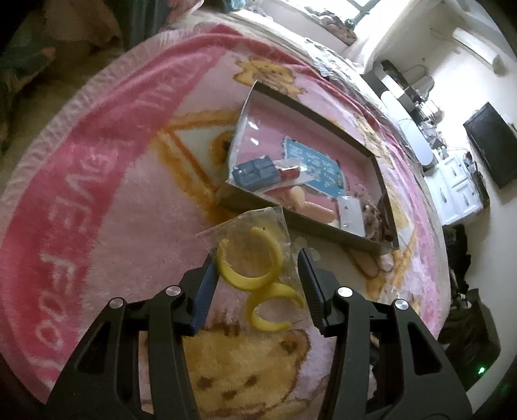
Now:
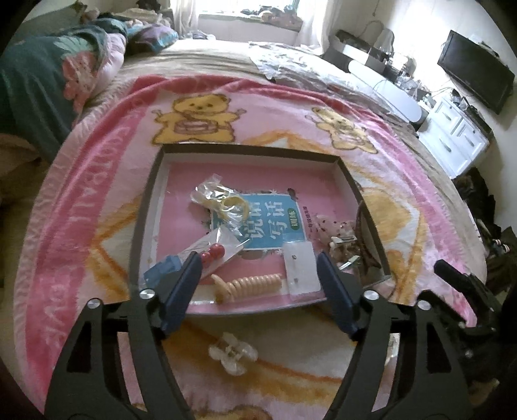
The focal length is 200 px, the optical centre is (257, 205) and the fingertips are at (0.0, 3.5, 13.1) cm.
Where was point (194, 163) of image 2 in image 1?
[270, 108]
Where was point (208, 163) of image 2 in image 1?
[282, 114]
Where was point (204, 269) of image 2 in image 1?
[281, 182]
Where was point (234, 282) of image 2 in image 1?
[304, 201]
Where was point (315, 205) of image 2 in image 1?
[352, 179]
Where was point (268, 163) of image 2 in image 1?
[325, 135]
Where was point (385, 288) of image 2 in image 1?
[387, 263]
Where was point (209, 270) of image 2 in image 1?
[284, 184]
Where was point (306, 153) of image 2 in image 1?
[353, 141]
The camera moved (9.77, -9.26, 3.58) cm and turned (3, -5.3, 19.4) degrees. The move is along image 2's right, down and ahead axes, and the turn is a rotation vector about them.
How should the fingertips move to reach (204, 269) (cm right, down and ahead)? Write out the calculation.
In image 1: (281, 182)
Lens distortion: small
Without the rotation = (281, 182) rotated by (-3, 5.3, -19.4) degrees = (292, 182)
Shift in x = 292 − 204 = 88 px
Pixels from centre = 292 − 257 = 35 px
Depth = (focal length × move right − pixels from centre × move ahead) / shift = (200 × 9.77 − 35 × 3.58) / 88 = (1954 − 125.3) / 88 = 1828.7 / 88 = 20.8 cm
Right of the camera ≈ -6.0 cm
Down from the camera ≈ 7.0 cm
Offset = (right, down, depth) − fingertips = (-6.0, 7.0, 20.8) − (0.0, 3.5, 13.1) = (-6.0, 3.5, 7.7) cm
Between the fingers? no
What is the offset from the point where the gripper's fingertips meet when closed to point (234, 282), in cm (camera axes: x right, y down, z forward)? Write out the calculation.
In image 1: (304, 201)
Lens distortion: small
Without the rotation = (304, 201) rotated by (-3, 5.3, -19.4) degrees = (321, 192)
Shift in y = 192 − 282 = -90 px
Pixels from centre = 192 − 205 = -13 px
Depth = (focal length × move down − pixels from centre × move ahead) / shift = (200 × (-9.26) − (-13) × 3.58) / (-90) = (-1852 − (-46.54)) / (-90) = -1805.46 / (-90) = 20.1 cm
Right of the camera ≈ -2.5 cm
Down from the camera ≈ 8.1 cm
Offset = (right, down, depth) − fingertips = (-2.5, 8.1, 20.1) − (0.0, 3.5, 13.1) = (-2.5, 4.6, 7.0) cm
Between the fingers? no
